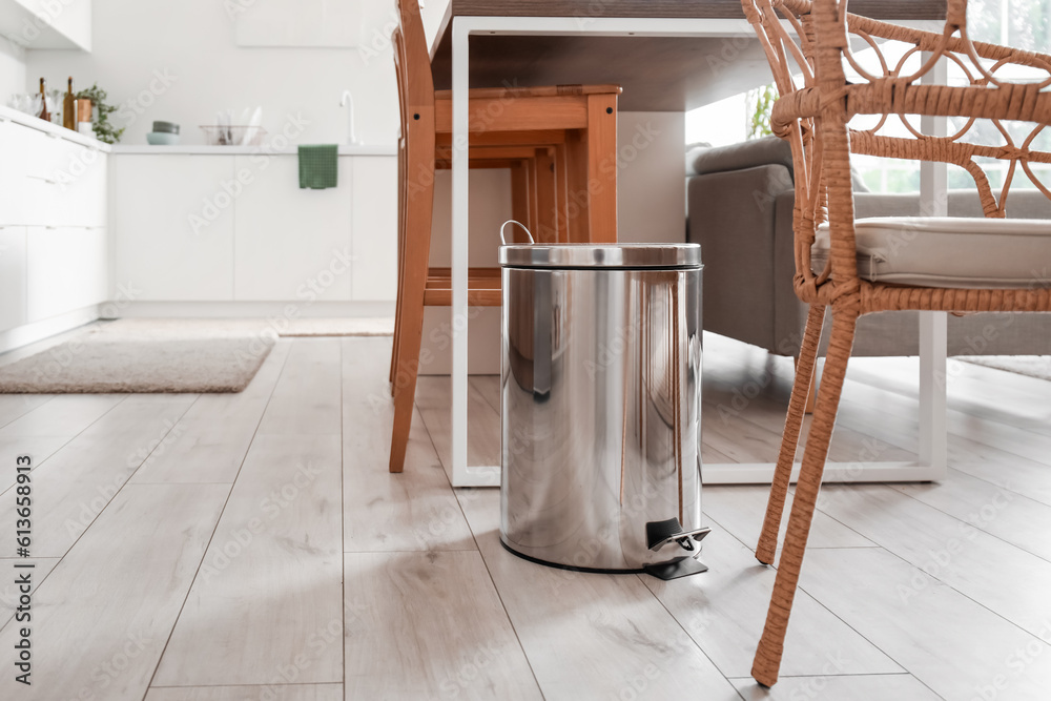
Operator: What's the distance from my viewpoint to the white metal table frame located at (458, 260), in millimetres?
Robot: I'd say 2172 millimetres.
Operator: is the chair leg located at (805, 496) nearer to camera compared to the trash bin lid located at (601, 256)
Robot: yes
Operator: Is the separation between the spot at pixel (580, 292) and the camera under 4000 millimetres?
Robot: yes
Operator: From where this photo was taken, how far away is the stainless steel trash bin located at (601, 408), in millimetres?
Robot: Roughly 1779 millimetres.
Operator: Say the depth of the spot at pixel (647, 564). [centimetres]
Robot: It's roughly 178.1 centimetres from the lens.
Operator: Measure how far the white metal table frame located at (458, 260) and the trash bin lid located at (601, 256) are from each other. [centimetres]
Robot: approx 44.5 centimetres
